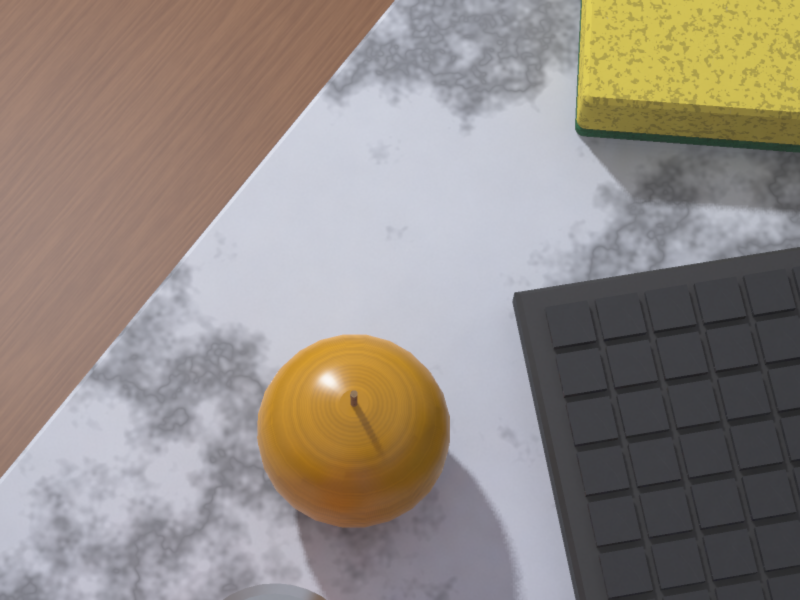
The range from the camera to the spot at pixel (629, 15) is 30.7 inches.
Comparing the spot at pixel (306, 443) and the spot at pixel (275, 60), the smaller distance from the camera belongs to the spot at pixel (306, 443).
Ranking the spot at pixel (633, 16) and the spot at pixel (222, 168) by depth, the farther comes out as the spot at pixel (222, 168).
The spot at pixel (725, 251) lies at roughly 30.7 inches from the camera.
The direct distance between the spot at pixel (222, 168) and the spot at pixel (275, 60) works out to 4.1 inches.
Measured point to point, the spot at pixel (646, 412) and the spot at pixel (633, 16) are 6.1 inches apart.
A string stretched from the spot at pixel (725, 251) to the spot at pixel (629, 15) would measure 3.9 inches.
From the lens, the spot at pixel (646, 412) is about 29.0 inches away.
